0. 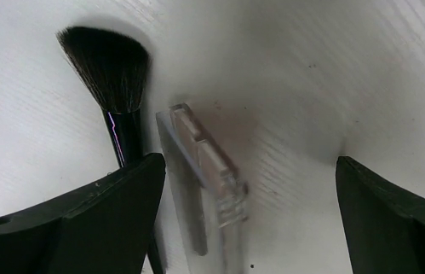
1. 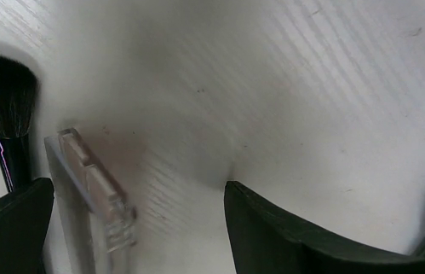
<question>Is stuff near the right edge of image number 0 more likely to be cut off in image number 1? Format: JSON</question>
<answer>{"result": "no"}</answer>
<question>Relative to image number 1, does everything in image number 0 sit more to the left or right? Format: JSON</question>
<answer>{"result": "right"}</answer>
